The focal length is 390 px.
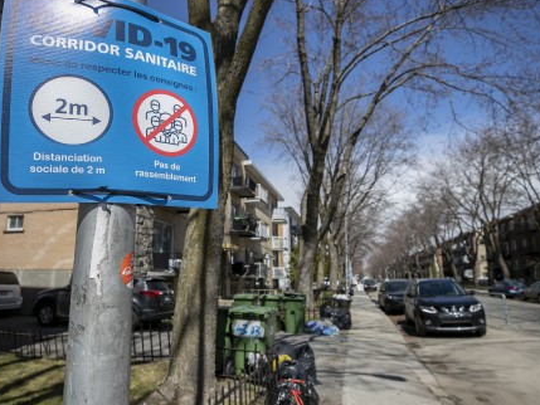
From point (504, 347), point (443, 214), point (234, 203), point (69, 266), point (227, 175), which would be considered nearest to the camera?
point (227, 175)

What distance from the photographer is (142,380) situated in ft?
18.2

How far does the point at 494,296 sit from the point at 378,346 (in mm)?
31049

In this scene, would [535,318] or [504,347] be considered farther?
[535,318]

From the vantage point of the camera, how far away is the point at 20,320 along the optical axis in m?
12.7

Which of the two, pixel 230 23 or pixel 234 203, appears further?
pixel 234 203

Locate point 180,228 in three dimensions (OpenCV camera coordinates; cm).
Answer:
(-495, 143, 2110)

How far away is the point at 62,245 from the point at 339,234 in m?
22.8

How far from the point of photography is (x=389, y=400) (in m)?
5.61

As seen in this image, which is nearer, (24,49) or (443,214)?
(24,49)

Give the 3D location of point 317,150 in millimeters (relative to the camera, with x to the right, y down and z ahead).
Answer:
(1652, -1831, 13903)

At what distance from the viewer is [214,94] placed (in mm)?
1913

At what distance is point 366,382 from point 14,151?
6555mm

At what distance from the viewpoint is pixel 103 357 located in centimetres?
139

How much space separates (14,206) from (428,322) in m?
16.9

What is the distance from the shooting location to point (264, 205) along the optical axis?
4096 centimetres

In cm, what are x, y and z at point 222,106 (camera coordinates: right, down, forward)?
(-63, -124, 503)

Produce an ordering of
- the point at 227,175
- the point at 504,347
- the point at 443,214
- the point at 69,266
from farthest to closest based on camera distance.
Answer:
the point at 443,214 → the point at 69,266 → the point at 504,347 → the point at 227,175

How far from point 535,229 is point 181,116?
6884cm

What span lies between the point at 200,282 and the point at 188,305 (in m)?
0.31

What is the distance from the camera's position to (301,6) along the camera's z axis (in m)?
12.4

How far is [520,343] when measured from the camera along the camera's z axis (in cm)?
1013

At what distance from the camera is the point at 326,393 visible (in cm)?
596
